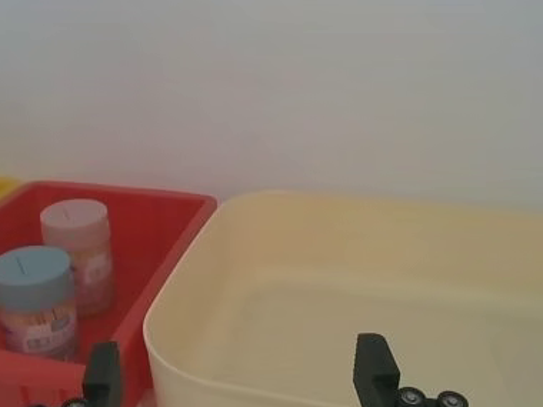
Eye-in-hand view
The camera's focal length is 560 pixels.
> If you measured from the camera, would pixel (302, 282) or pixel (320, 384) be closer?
pixel (320, 384)
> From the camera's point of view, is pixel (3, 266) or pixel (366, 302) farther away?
pixel (366, 302)
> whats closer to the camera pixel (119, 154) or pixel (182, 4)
pixel (182, 4)
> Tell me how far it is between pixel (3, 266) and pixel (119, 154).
22.8cm
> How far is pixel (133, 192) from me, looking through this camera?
45.3cm
